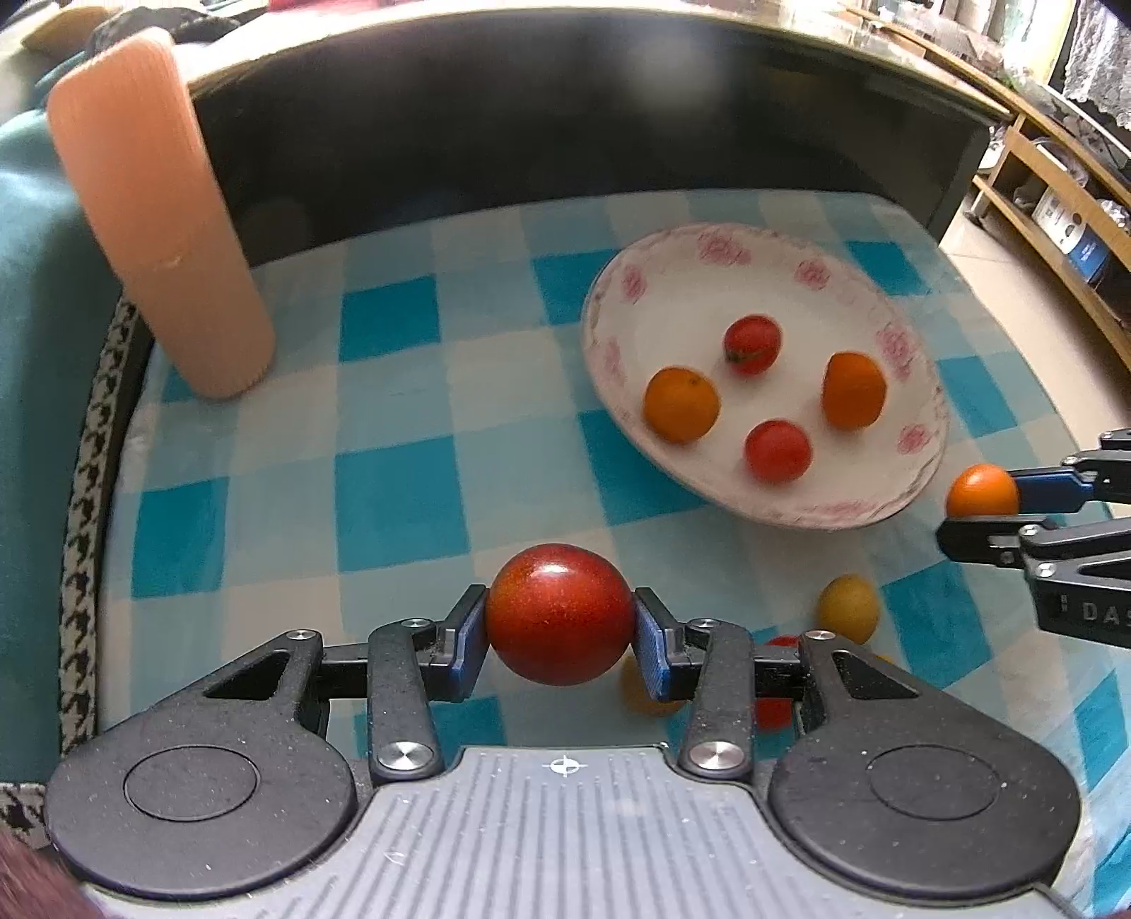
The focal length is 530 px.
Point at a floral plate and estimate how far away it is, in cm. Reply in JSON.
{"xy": [743, 259], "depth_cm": 27.0}
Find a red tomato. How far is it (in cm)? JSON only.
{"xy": [560, 612], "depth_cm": 12.3}
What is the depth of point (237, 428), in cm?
22.9
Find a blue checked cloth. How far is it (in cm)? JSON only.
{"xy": [396, 495], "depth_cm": 21.7}
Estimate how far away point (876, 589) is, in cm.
20.2
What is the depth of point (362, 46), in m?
0.182
